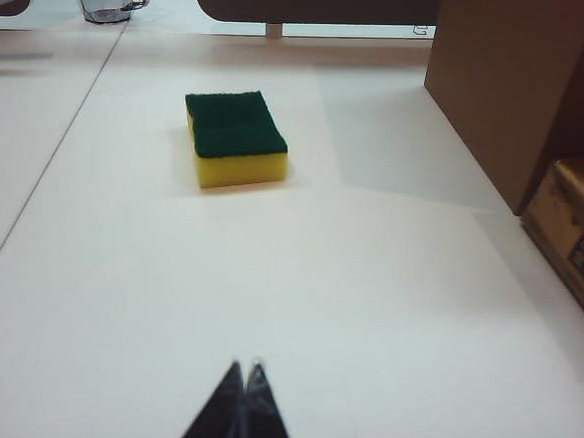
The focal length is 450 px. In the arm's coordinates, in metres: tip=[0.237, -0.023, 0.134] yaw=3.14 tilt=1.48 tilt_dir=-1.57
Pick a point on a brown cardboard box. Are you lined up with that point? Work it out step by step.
Brown cardboard box: at (512, 79)
Spot straight below the gripper: below the picture
Error right in the picture ≈ 0.173 m
Error up in the picture ≈ 0.273 m
Picture right, in the arm's axes = (cos(yaw), sin(yaw)) = (cos(3.14), sin(3.14)) = (-1.000, 0.002)
Picture up, in the arm's axes = (-sin(yaw), cos(yaw)) = (-0.002, -1.000)
Move = error right × picture right + error up × picture up = 0.173 × (-1.000, 0.002) + 0.273 × (-0.002, -1.000) = (-0.174, -0.273) m
Target = tip + move = (0.237, -0.023) + (-0.174, -0.273) = (0.063, -0.296) m
Length of the move = √((-0.174)² + (-0.273)²) = 0.324 m
Lined up (within 0.02 m)? 0.324 ≥ 0.02, so no
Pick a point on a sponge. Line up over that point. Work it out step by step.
Sponge: at (240, 146)
Spot straight below the gripper: below the picture
Error right in the picture ≈ -0.029 m
Error up in the picture ≈ 0.250 m
Picture right, in the arm's axes = (cos(yaw), sin(yaw)) = (cos(3.14), sin(3.14)) = (-1.000, 0.002)
Picture up, in the arm's axes = (-sin(yaw), cos(yaw)) = (-0.002, -1.000)
Move = error right × picture right + error up × picture up = -0.029 × (-1.000, 0.002) + 0.250 × (-0.002, -1.000) = (0.029, -0.250) m
Target = tip + move = (0.237, -0.023) + (0.029, -0.250) = (0.266, -0.273) m
Length of the move = √(0.029² + (-0.250)²) = 0.252 m
Lined up before the move (within 0.02 m)? 0.252 ≥ 0.02, so no
